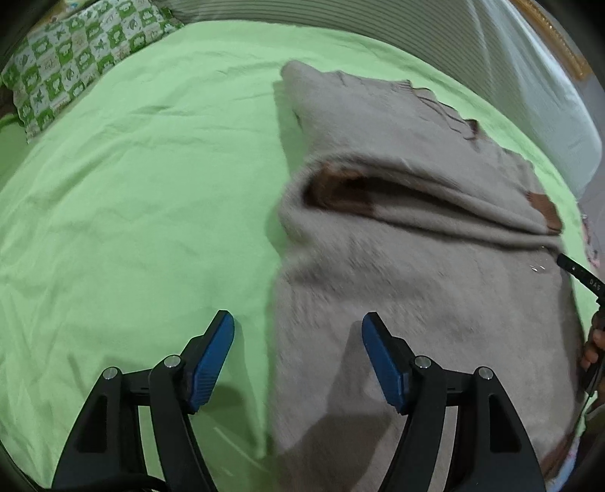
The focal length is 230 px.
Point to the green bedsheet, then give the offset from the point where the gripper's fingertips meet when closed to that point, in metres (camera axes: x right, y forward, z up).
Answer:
[132, 189], offset (-0.123, 0.006, 0.083)

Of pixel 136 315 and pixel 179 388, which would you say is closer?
pixel 179 388

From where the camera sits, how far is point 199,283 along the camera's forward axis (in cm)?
12.2

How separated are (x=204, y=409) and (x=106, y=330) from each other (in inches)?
2.93

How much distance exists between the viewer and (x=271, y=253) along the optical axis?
13.7 cm

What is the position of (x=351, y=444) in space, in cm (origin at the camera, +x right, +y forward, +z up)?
(2.9, 9.3, -10.3)

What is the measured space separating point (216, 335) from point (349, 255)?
7.9 cm

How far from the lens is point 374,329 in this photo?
0.321ft

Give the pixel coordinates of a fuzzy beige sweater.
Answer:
(416,265)

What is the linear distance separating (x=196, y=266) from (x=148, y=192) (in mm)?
71

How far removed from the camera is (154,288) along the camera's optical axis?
115 millimetres

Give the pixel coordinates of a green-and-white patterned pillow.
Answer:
(75,64)

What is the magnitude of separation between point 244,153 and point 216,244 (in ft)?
0.256

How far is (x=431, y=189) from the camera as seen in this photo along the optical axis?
0.133m

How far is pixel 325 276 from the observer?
12.3cm

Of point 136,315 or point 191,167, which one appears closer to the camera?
point 136,315

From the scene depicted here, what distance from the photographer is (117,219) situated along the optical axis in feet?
0.412

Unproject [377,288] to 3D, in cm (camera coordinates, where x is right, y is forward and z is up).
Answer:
(4.5, 12.8, -2.0)

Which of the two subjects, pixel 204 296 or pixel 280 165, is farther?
pixel 280 165

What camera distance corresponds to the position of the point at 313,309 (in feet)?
0.390
